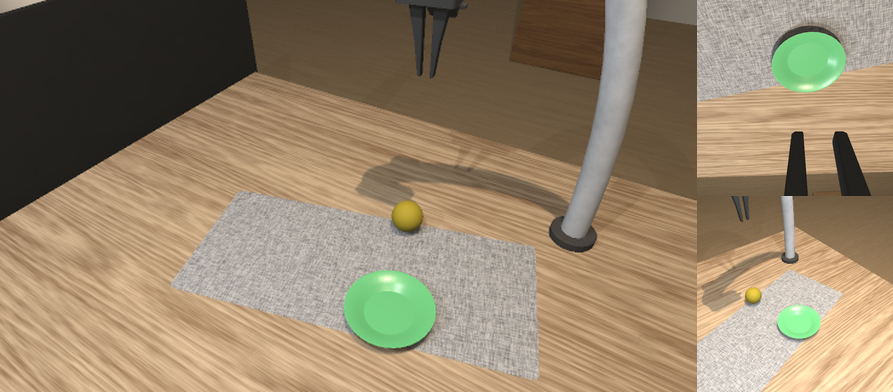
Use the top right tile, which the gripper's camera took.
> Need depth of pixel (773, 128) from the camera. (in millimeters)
Roughly 686 mm
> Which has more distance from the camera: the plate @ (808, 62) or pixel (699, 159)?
Pixel (699, 159)
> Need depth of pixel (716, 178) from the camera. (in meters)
Roughly 2.508 m
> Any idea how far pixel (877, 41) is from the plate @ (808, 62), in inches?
Roughly 6.1 in
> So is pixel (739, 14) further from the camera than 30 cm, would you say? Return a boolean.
True
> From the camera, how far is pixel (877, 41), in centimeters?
Roughly 49.9 cm
